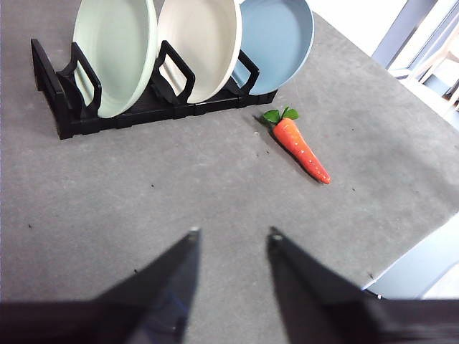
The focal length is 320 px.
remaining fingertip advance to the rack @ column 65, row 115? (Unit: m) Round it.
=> 0.30 meters
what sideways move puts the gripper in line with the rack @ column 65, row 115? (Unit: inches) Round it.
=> 8 inches left
